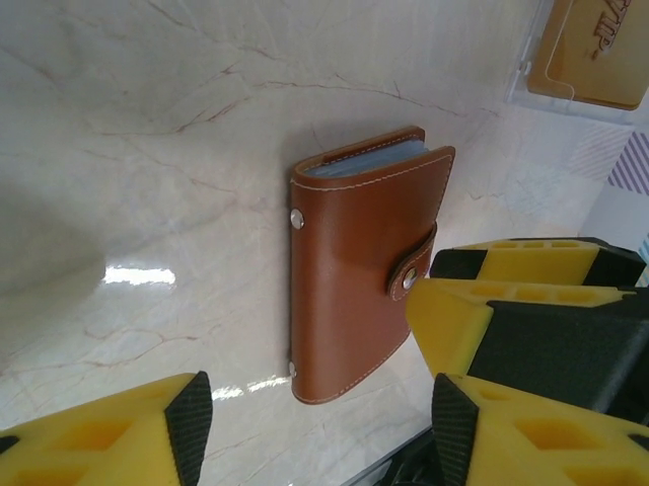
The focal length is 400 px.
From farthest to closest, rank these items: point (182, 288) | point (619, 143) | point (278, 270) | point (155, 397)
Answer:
1. point (619, 143)
2. point (278, 270)
3. point (182, 288)
4. point (155, 397)

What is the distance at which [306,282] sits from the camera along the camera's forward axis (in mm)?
139

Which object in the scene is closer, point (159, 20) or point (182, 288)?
point (159, 20)

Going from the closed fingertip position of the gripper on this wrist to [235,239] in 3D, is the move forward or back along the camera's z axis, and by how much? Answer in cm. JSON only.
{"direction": "forward", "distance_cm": 3.1}

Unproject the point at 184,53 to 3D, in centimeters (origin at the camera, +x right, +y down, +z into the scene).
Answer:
(-3.1, -4.3, 9.0)

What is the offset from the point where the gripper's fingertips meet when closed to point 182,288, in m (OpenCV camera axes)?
(-0.041, -0.022, 0.025)

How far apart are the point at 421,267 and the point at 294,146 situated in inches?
3.34

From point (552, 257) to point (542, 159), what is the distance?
0.19 meters

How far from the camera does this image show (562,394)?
105mm

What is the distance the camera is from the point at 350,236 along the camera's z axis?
0.13 metres

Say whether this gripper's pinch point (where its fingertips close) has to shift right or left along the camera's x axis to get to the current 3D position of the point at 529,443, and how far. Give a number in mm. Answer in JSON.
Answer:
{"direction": "right", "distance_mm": 32}

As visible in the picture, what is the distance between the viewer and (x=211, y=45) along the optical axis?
0.09 m

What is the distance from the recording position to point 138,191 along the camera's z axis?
0.10 m

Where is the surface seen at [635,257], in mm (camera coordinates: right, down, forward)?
(123, 5, 153)

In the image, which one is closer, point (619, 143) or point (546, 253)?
point (546, 253)

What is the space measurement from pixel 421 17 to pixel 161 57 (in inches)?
3.85

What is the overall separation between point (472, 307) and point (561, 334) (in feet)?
0.08

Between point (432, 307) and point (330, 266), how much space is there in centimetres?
3.7

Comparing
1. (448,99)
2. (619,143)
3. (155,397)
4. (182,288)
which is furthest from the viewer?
(619,143)

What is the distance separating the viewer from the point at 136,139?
9.0 centimetres

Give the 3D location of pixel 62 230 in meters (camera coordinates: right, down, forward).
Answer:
(-0.057, -0.003, 0.087)

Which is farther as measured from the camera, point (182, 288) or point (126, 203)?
point (182, 288)

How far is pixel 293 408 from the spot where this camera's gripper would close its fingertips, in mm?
116

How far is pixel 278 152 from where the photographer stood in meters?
0.12

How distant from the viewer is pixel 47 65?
0.240 feet

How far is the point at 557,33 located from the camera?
0.20m
